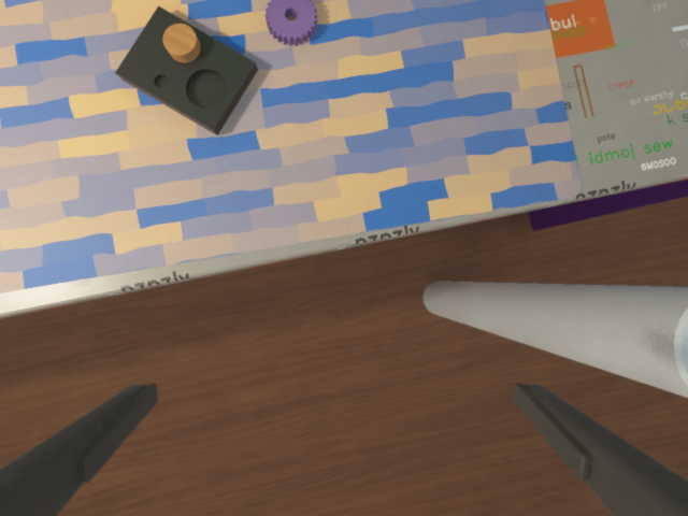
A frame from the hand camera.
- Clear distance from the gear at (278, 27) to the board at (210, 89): 0.028 m
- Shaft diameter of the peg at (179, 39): 0.023 m
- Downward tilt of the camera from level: 86°
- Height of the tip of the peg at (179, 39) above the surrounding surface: 0.010 m
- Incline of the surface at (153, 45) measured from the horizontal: 0°
